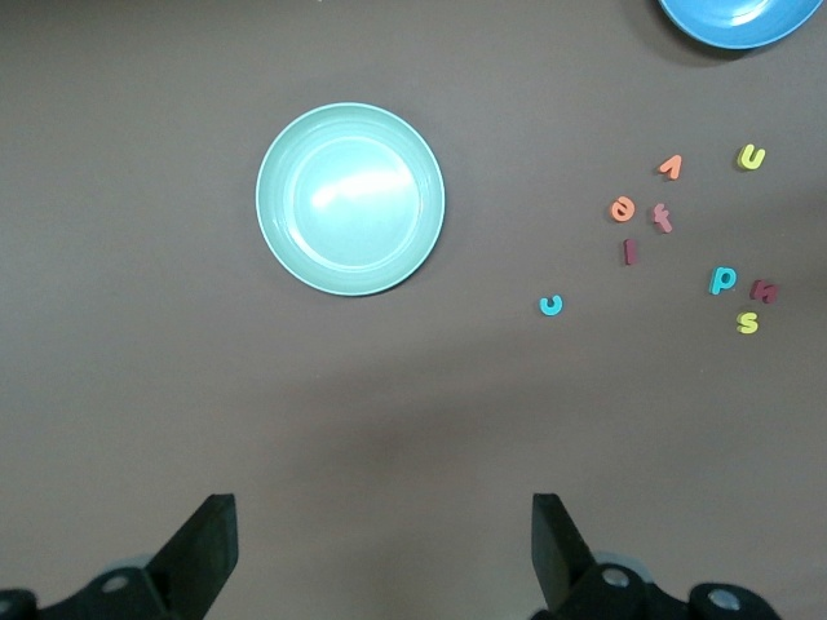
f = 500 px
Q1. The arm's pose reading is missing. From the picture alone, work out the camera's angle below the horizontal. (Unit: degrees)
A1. 83 degrees.

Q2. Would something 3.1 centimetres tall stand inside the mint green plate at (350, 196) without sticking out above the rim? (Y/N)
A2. N.

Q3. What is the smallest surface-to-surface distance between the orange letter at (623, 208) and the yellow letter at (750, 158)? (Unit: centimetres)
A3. 12.6 centimetres.

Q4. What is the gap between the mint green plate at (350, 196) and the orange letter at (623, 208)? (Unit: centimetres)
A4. 18.8 centimetres.

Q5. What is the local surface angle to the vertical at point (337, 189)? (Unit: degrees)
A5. 89 degrees.

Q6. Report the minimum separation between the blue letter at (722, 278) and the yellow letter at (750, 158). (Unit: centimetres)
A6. 10.9 centimetres.

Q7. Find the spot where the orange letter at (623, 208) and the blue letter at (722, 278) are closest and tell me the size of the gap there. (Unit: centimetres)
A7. 11.7 centimetres.

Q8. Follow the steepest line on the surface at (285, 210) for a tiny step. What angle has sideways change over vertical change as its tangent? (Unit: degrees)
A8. 68 degrees.

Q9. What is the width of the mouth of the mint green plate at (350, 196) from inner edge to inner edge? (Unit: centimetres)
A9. 18.6 centimetres.

